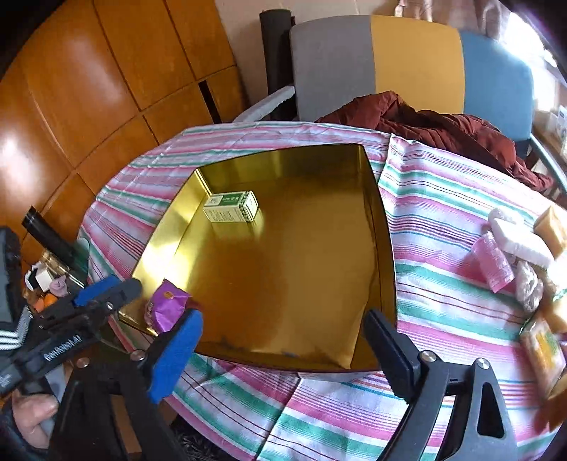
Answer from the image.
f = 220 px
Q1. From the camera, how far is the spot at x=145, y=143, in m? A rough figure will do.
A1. 0.76 metres

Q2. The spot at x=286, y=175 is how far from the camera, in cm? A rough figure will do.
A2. 33 centimetres

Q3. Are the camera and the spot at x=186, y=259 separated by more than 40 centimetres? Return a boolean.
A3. false

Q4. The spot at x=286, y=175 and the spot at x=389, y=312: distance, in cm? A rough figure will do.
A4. 26 centimetres

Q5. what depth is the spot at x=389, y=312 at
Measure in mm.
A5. 148 millimetres

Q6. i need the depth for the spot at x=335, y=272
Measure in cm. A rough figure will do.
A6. 22 centimetres

